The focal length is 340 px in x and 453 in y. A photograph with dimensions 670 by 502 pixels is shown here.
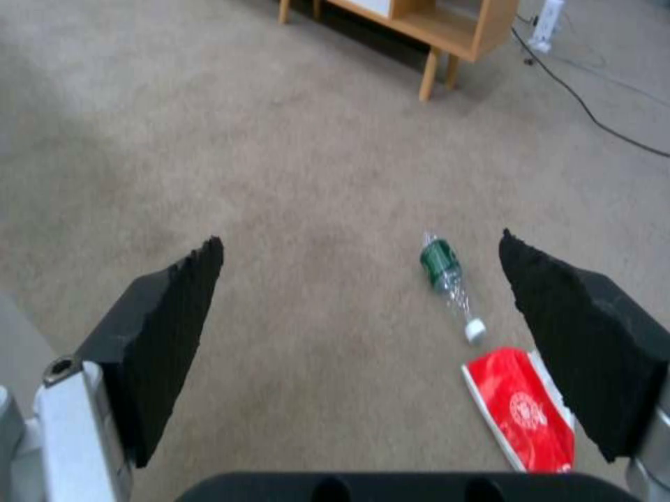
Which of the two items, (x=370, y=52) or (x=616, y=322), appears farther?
(x=370, y=52)

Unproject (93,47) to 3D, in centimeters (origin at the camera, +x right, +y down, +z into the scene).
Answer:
(-81.4, -51.3, 113.8)

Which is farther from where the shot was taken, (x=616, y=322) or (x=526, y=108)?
(x=526, y=108)

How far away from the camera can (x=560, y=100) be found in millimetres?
1259

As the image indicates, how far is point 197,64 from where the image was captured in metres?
1.140

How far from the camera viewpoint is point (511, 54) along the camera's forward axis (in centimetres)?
151.6

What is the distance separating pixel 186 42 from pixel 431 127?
2.986 ft

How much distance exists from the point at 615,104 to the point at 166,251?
5.157 ft

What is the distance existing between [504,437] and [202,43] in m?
1.309

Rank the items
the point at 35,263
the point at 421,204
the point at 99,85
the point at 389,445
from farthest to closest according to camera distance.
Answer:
the point at 99,85 > the point at 421,204 > the point at 35,263 > the point at 389,445

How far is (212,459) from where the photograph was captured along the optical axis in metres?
0.445

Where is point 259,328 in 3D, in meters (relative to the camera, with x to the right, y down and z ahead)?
(-0.126, 0.098, 0.567)

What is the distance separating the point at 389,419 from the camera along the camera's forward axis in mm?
498

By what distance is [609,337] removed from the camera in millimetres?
80

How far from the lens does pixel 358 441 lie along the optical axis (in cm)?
47.6

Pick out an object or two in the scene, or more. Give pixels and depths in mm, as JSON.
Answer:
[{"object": "red packet", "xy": [524, 411], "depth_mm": 485}, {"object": "green-labelled bottle", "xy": [447, 274], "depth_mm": 607}]

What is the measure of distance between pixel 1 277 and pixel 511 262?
773 mm

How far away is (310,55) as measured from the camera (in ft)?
4.217
